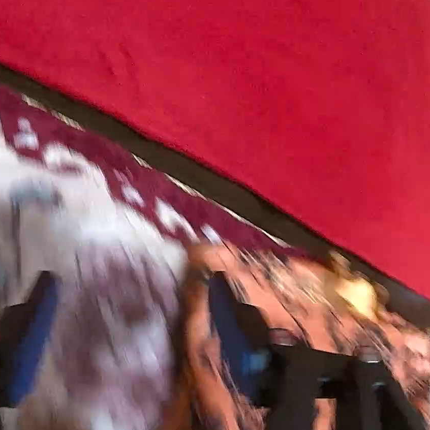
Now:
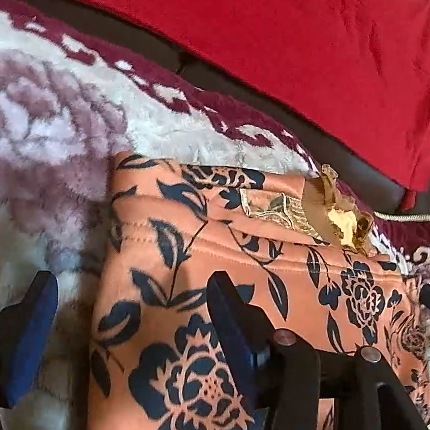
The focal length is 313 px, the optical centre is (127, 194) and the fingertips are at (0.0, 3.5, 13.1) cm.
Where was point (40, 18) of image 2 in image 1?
[134, 170]
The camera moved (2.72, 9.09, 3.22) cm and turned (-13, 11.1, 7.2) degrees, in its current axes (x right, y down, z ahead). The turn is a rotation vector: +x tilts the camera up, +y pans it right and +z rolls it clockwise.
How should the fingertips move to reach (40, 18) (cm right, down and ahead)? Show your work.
Same point in image 1: (134, 170)
Lens distortion: too large to triangulate
Depth: about 26.7 cm
Right of the camera: about -8.6 cm
Down from the camera: about -17.6 cm
Offset = (right, down, depth) - fingertips = (-8.6, -17.6, 26.7) - (0.0, 3.5, 13.1) = (-8.6, -21.1, 13.6) cm
Between the fingers? no
